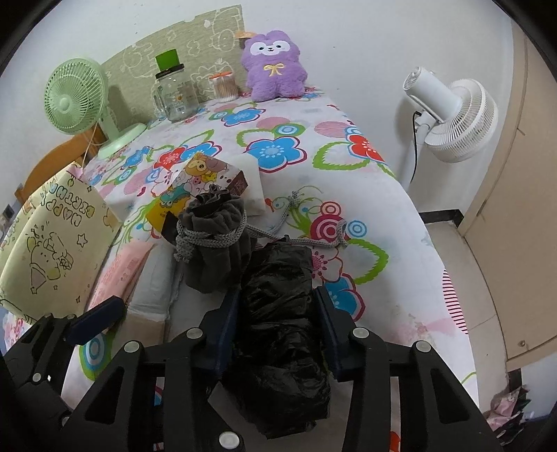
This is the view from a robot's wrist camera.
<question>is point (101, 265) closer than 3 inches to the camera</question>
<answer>No.</answer>
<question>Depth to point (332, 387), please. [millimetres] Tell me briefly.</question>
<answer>Along the camera's viewing axis, point (332, 387) is 92 millimetres out.</answer>
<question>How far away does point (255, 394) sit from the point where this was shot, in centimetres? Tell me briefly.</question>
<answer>Point (255, 394) lies at roughly 6.7 centimetres from the camera.</answer>
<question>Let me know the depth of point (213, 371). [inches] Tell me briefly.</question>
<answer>In camera coordinates, point (213, 371) has a depth of 2.4 inches.</answer>
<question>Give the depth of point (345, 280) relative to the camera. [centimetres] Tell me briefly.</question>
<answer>The estimated depth of point (345, 280) from the camera is 13.1 centimetres.</answer>
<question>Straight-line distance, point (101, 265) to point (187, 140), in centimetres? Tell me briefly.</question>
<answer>From point (101, 265) to point (187, 140) it is 24.9 centimetres.</answer>
